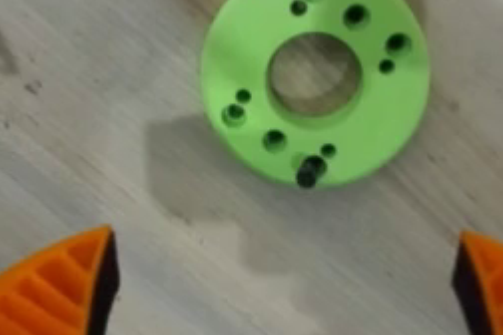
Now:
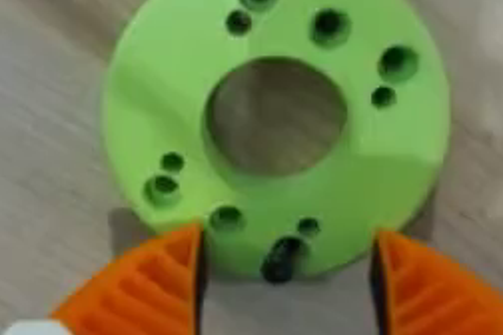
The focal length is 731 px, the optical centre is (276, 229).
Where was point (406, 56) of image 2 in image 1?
[404, 41]
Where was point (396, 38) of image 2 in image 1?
[398, 29]
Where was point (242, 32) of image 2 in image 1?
[299, 14]
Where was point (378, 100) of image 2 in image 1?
[383, 68]
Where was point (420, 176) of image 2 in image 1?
[406, 124]
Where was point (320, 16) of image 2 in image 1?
[351, 9]
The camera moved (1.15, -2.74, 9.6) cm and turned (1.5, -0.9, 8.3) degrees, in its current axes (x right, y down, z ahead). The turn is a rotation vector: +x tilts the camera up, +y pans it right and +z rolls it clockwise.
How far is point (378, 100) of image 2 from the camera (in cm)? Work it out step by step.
Match in image 1: (383, 68)
Lens distortion: small
Corrected for the turn = (383, 68) rotated by (-1.5, 0.9, -8.3) degrees = (371, 73)
Disparity in y = 73 − 100 = -27 px
Pixels from centre = 73 − 229 = -156 px
Depth = (focal length × move down − pixels from centre × move ahead) ÷ disparity = (731 × (-2.74) − (-156) × 9.6) ÷ (-27) = (-2002.94 − (-1497.6)) ÷ (-27) = -505.34 ÷ (-27) = 18.7 cm
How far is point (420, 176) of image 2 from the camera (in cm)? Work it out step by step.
Match in image 1: (406, 124)
Lens distortion: small
Corrected for the turn = (406, 124) rotated by (-1.5, 0.9, -8.3) degrees = (402, 125)
Disparity in y = 125 − 176 = -51 px
Pixels from centre = 125 − 229 = -104 px
Depth = (focal length × move down − pixels from centre × move ahead) ÷ disparity = (731 × (-2.74) − (-104) × 9.6) ÷ (-51) = (-2002.94 − (-998.4)) ÷ (-51) = -1004.54 ÷ (-51) = 19.7 cm
